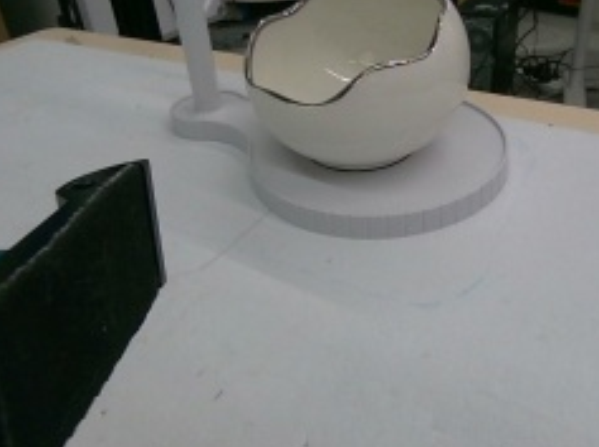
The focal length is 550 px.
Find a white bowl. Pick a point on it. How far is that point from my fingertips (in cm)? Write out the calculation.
Where the fingertips would meet: at (404, 190), depth ≈ 11.2 cm
White bowl: at (375, 84), depth ≈ 27.3 cm
Ahead = object depth − fingertip depth = 27.3 − 11.2 = 16.1 cm
Right of the fingertips ≈ -0.2 cm
Down from the fingertips ≈ -4.3 cm
Total distance = √(ahead² + right² + down²) = √(16.1² + (-0.2)² + (-4.3)²) = 16.7 cm
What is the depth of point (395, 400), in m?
0.212
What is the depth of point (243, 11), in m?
2.736
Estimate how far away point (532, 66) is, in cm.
200.5
